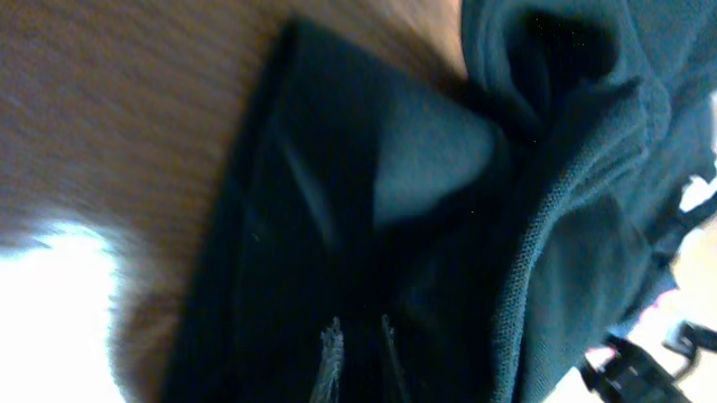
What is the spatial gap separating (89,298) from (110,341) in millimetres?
15

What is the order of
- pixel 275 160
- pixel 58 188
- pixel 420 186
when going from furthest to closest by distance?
pixel 420 186 → pixel 275 160 → pixel 58 188

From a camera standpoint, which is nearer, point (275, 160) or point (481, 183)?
point (275, 160)

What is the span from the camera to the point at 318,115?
3.28 inches

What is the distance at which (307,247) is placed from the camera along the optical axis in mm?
100

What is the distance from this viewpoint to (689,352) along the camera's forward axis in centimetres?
36.9

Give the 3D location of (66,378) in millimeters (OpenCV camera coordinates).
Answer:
(-67, 40, 82)

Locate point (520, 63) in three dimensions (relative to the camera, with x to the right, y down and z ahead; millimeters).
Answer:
(51, -45, 116)

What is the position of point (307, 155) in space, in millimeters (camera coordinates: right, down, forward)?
(-13, -11, 87)

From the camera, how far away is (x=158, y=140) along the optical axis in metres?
0.067

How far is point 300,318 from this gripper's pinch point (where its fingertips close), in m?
0.021

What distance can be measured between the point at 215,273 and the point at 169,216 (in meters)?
0.021

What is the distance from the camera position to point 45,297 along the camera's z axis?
0.070 metres

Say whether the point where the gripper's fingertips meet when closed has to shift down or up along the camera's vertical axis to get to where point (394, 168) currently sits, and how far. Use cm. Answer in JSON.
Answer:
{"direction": "up", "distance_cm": 4.3}

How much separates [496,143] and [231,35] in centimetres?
8.3

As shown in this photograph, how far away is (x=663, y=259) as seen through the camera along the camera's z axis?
21.32 inches

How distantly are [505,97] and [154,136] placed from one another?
0.101 metres

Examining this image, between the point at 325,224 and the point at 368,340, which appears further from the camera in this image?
the point at 325,224

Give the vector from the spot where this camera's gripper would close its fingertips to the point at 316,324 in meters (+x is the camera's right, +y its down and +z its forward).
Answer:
(-0.013, 0.003, 0.015)

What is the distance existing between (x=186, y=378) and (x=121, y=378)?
0.056ft

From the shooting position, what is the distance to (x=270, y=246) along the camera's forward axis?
95 millimetres

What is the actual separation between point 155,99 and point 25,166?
0.073ft

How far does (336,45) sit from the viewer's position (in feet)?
0.255

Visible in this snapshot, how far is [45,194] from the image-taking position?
6.1cm

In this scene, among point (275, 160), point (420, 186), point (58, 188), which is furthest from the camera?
point (420, 186)

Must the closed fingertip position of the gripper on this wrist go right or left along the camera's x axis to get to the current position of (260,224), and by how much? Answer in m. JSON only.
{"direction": "left", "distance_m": 0.024}
